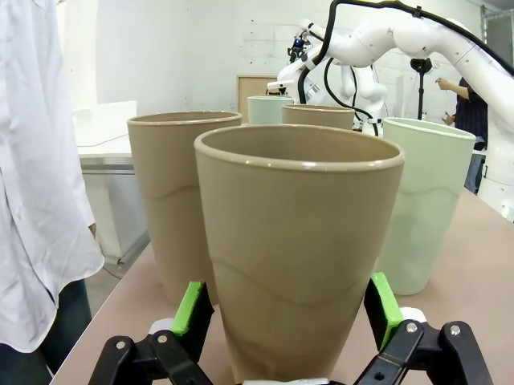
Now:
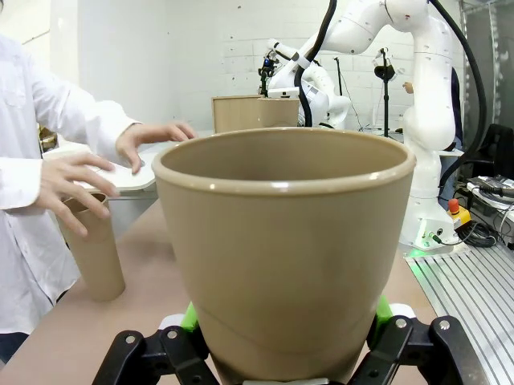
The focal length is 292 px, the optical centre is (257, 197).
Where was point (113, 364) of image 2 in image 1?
on the gripper
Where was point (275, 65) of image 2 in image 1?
[304, 46]
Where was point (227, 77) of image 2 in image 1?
[245, 60]
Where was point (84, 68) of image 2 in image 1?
[103, 30]
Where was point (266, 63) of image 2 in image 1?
[296, 43]
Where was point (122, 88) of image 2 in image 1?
[139, 59]
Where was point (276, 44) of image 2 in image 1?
[311, 25]
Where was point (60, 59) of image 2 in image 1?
[76, 19]
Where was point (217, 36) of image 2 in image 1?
[237, 18]
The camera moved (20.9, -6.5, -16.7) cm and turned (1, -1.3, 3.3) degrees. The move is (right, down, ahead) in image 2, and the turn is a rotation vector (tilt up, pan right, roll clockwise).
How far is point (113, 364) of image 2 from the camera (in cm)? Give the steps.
In image 1: it moves with the camera, so can't triangulate
Depth by eye ≈ 7.5 cm
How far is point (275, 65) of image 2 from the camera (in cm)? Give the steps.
In image 1: (304, 46)
Lens distortion: too large to triangulate
Depth by eye ≈ 209.6 cm
